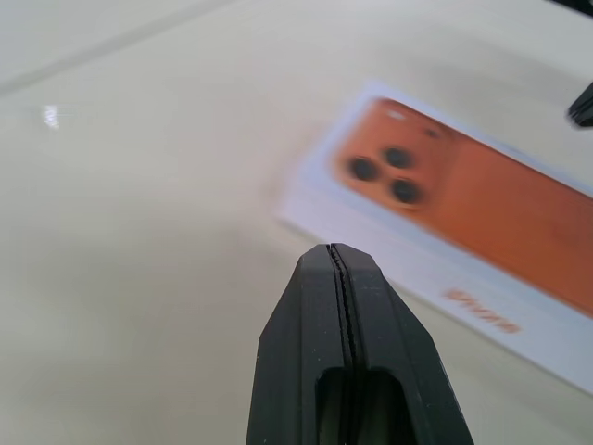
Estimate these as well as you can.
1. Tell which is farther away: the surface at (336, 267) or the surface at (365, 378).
The surface at (336, 267)
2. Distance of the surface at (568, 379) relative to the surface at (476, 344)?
3.9 centimetres
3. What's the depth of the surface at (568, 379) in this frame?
14.5 centimetres
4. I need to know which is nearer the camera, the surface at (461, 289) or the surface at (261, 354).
The surface at (261, 354)
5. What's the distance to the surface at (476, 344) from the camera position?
14.6 centimetres
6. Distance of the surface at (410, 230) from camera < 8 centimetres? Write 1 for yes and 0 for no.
0
